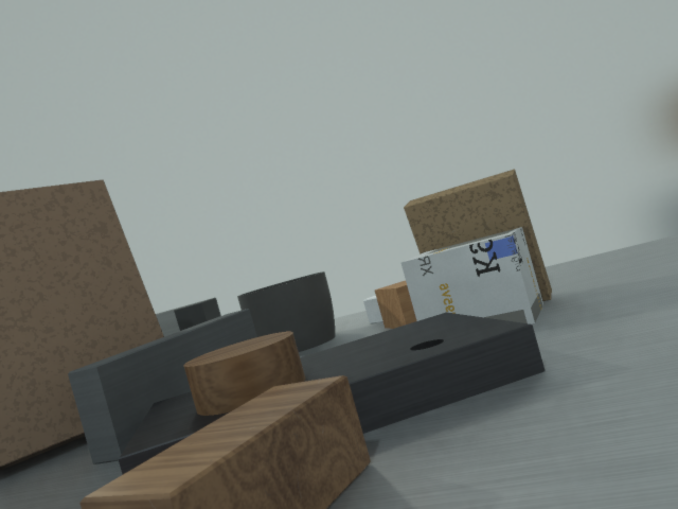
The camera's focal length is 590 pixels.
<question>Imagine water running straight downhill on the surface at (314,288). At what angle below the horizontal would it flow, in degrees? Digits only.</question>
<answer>89</answer>
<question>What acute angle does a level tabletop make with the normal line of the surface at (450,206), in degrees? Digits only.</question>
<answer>13</answer>
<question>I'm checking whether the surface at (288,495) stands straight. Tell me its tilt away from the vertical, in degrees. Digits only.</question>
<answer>0</answer>
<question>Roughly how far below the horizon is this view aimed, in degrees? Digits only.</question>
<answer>0</answer>
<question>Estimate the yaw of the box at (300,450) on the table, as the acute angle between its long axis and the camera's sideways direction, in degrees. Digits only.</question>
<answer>61</answer>
